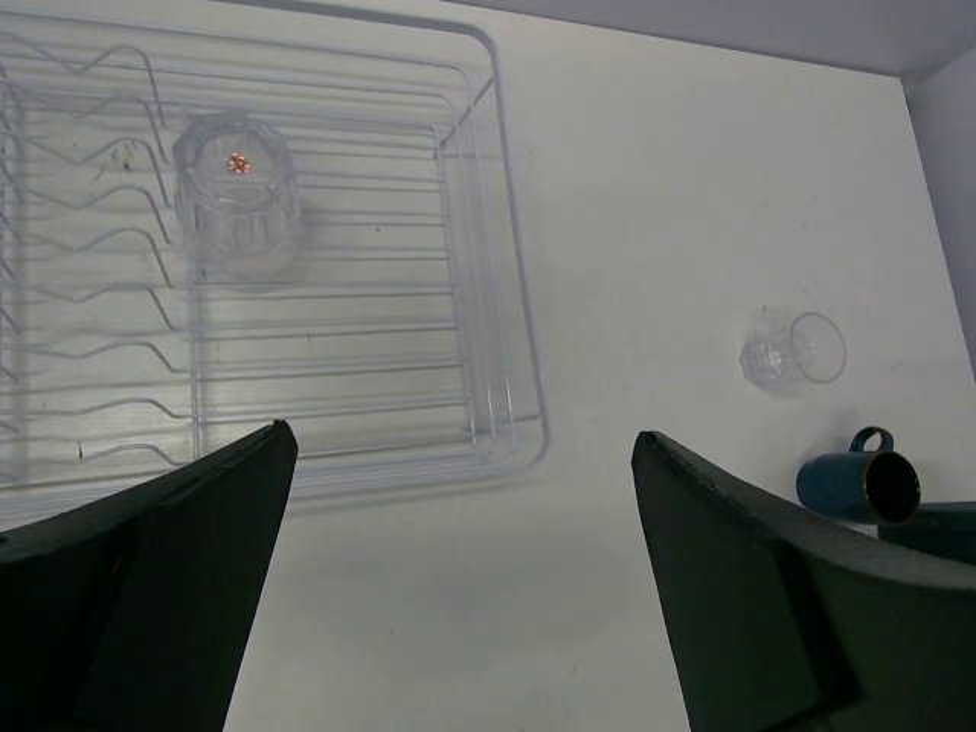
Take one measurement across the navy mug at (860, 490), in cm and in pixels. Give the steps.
True span ≈ 6.5 cm
Edge pixels: (838, 453), (879, 522)
Span in the image = sqrt((879 - 838)^2 + (522 - 453)^2) = 80 px
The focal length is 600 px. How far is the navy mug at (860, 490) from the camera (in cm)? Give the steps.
Distance from the camera = focal length * true span / span in the image = 600 * 6.5 / 80 = 48.8 cm
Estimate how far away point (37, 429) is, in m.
0.38
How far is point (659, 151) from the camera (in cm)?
59.1
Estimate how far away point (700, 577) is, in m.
0.10
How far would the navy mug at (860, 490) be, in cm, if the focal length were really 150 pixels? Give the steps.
Distance from the camera = focal length * true span / span in the image = 150 * 6.5 / 80 = 12.2 cm
